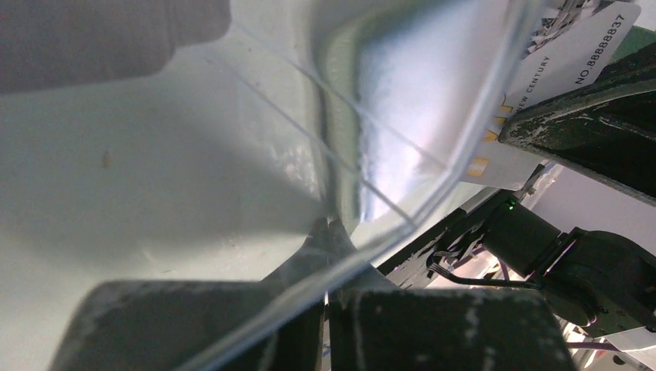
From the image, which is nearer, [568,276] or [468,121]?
[468,121]

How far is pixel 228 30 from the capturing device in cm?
7.4

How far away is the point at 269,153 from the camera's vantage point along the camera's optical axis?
105 mm

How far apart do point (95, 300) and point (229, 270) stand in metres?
0.098

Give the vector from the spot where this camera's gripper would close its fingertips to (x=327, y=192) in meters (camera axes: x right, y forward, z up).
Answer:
(0.000, -0.010, 0.017)

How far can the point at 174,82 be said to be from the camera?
0.073m

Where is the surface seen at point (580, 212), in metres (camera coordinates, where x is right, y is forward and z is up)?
(0.448, 0.590, -0.048)

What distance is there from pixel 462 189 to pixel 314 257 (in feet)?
0.644

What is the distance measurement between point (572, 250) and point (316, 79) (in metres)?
0.326

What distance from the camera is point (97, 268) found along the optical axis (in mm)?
88

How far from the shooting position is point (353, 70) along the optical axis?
10.8 cm

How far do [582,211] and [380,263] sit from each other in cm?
53.9

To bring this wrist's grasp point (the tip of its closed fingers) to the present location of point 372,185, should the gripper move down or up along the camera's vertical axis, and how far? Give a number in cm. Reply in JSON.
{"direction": "up", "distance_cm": 1.9}

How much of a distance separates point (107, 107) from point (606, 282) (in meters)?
0.364

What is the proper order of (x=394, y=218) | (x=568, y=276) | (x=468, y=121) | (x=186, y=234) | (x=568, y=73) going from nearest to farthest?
(x=186, y=234), (x=568, y=73), (x=468, y=121), (x=394, y=218), (x=568, y=276)

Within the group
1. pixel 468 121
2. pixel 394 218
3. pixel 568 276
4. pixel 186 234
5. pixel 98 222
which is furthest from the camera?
pixel 568 276

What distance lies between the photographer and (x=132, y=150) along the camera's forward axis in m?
0.076

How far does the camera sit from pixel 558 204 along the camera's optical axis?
61.4cm

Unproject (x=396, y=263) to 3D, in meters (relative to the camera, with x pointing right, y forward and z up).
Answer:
(0.053, 0.265, -0.061)

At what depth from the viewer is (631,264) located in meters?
0.287

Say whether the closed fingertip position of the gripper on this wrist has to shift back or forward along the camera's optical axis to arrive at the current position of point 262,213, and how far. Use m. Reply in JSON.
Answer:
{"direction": "back", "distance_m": 0.028}

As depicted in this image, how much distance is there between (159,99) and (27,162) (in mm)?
27

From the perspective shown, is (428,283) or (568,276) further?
(428,283)

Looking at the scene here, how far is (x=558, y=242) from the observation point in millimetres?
327

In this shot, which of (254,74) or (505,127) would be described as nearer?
(254,74)

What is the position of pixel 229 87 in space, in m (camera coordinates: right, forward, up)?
(-0.025, 0.083, 0.024)

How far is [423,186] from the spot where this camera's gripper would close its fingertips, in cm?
7.9
